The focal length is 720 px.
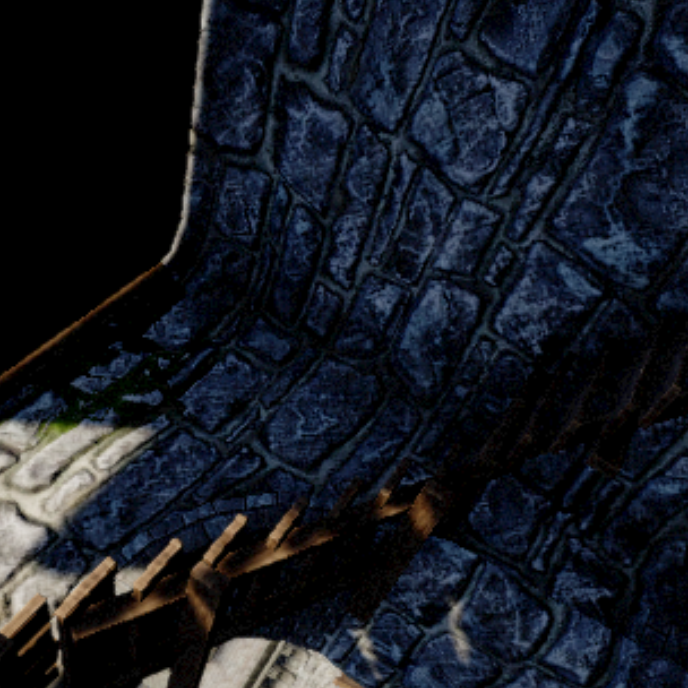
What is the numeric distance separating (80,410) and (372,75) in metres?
3.15

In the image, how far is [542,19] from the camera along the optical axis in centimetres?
439

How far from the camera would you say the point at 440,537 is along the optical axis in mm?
5524

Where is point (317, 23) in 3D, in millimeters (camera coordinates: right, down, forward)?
(-154, -2036, 5106)

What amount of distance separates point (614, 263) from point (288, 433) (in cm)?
275

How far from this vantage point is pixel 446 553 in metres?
5.15

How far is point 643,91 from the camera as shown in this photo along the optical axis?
4.30m

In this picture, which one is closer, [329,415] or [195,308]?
[329,415]

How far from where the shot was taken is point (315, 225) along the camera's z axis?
19.7 ft

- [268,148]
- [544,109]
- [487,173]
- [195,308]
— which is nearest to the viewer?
[544,109]

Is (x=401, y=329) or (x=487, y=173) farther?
(x=401, y=329)

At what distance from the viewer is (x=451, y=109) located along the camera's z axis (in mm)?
4933

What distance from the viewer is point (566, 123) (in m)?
4.60

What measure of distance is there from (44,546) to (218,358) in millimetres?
2137

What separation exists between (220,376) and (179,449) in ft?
2.69

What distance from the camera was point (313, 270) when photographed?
6253 millimetres

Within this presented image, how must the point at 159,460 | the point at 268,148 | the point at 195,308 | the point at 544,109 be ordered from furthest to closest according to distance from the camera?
the point at 195,308 > the point at 268,148 > the point at 159,460 > the point at 544,109

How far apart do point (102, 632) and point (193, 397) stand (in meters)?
2.56

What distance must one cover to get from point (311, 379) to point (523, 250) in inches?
84.8

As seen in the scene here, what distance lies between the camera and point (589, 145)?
4.59 meters

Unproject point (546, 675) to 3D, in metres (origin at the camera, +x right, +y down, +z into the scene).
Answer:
(1.51, 2.46, 5.01)

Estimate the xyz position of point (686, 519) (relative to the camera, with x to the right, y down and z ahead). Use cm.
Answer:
(280, 143, 564)

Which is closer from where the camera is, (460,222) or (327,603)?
(460,222)
